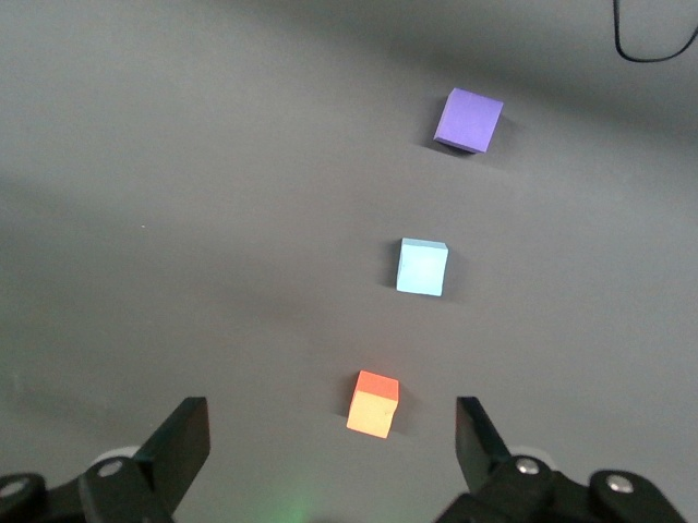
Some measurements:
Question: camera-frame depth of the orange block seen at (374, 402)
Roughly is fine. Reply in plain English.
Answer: About 597 mm from the camera.

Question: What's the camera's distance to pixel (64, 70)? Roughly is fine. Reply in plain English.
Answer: Maybe 601 mm.

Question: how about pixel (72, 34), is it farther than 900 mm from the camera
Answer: No.

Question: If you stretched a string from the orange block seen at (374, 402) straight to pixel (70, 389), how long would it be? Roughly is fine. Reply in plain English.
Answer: They're about 526 mm apart.

